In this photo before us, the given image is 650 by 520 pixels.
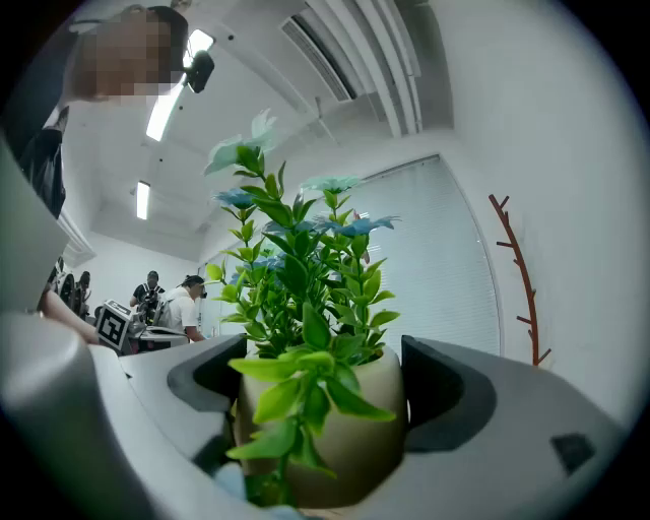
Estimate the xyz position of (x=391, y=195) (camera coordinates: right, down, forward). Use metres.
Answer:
(0.494, -0.486, 1.052)

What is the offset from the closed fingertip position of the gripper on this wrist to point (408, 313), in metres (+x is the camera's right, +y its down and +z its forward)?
(0.507, 0.269, 0.727)

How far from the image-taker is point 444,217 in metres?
0.825

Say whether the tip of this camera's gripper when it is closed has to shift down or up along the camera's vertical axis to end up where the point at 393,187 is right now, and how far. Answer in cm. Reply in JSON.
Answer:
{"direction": "up", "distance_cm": 61.0}

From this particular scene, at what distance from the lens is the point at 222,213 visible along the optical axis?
2.666m

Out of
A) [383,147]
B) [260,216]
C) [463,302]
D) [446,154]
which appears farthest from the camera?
[260,216]

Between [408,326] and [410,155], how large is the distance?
126.4 cm

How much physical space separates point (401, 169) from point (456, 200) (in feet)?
1.611

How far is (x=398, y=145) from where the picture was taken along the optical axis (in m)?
1.074

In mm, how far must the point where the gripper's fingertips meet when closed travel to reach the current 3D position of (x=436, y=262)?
972

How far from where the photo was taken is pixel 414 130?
98.9 cm

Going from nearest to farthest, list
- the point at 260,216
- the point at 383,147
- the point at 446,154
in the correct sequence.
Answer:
the point at 446,154 < the point at 383,147 < the point at 260,216

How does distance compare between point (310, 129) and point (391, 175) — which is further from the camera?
point (310, 129)

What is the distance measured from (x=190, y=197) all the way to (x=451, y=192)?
3478 mm

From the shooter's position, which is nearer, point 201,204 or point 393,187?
point 393,187

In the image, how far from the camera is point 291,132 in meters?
1.472

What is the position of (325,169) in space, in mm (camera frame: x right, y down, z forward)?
(-3, -939, 1447)

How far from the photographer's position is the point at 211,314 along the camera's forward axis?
211.5 centimetres

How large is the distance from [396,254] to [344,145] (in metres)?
1.268

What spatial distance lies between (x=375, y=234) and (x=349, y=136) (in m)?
1.185

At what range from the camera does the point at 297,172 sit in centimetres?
167.7

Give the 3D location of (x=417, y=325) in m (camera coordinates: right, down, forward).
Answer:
(0.544, 0.387, 0.788)

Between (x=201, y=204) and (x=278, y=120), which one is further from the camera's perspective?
(x=201, y=204)

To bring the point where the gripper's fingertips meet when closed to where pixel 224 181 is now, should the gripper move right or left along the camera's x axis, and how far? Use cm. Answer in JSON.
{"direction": "left", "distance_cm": 154.5}

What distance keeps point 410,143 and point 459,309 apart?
130.6cm

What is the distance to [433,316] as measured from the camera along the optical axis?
2.476ft

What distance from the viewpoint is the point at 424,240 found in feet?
2.866
